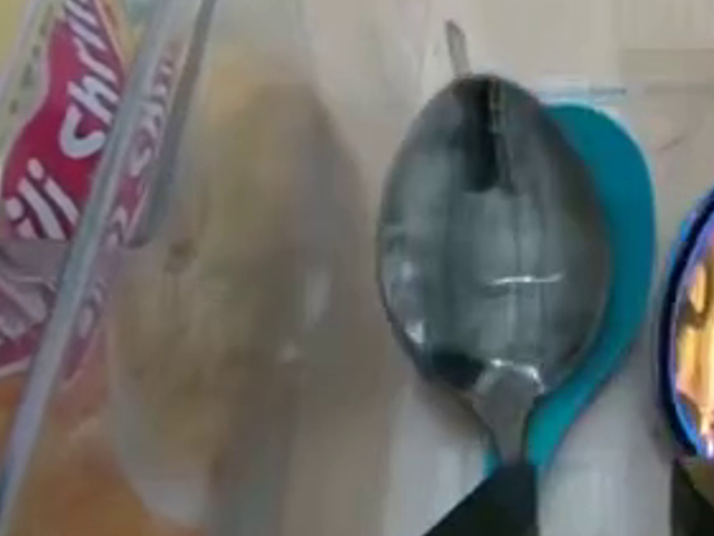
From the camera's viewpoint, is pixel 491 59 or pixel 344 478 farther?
pixel 491 59

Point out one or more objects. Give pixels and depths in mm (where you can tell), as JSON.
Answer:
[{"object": "teal spoon", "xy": [621, 181]}, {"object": "silver spoon", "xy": [491, 234], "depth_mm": 147}]

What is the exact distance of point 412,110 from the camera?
182mm

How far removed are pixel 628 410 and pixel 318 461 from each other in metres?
0.06

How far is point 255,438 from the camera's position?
0.498ft

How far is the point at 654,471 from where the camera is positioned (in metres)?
0.13

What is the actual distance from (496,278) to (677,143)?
54 mm

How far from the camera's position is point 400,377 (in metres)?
0.15

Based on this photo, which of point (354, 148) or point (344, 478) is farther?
point (354, 148)

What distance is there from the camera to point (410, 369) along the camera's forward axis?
0.15 meters

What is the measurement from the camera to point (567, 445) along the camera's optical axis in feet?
0.44

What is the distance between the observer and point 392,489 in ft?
0.46

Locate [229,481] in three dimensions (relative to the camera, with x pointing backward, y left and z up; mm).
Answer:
(-148, 22, -38)

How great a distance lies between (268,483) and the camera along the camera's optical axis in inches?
5.80

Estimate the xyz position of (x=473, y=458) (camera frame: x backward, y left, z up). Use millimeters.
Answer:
(-139, -20, -33)

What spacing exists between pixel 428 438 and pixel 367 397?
0.047ft
